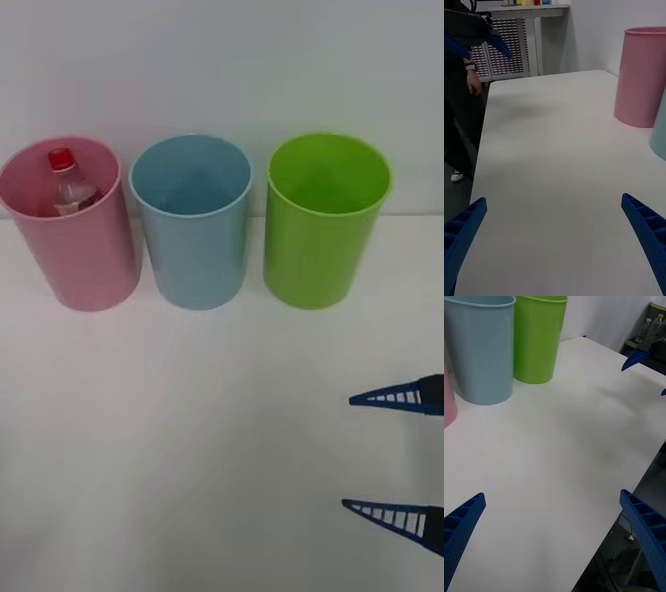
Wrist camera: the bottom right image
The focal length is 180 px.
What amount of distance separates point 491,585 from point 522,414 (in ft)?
1.121

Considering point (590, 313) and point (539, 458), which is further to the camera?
point (590, 313)

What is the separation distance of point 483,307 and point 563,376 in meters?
0.365

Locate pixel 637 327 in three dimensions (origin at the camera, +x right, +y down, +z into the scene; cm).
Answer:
(65.3, -91.6, 140.5)

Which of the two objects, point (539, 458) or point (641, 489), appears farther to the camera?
point (641, 489)

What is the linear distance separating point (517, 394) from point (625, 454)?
1.082 ft

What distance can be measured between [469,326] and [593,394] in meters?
0.393

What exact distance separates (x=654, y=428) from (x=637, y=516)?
49.9cm

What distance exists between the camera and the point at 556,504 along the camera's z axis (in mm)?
335

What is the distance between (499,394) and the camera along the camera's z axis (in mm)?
446

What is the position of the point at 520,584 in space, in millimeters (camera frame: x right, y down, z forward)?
(-48, 199, 255)

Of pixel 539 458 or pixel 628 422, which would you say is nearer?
pixel 539 458

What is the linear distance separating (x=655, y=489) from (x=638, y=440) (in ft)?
3.816

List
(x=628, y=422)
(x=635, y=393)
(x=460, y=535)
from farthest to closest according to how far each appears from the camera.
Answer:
(x=635, y=393) → (x=628, y=422) → (x=460, y=535)

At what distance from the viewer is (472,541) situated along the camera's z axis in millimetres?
268

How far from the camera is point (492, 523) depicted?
0.949 ft

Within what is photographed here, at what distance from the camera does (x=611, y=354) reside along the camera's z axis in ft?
2.762

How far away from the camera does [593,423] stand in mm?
493

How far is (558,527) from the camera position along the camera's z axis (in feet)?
1.026

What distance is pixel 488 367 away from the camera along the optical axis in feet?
1.234

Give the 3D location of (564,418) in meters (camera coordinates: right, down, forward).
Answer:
(0.027, -0.071, 0.482)

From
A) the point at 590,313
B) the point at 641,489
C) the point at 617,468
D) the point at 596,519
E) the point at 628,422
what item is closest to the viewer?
the point at 596,519

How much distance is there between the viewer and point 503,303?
39.8cm
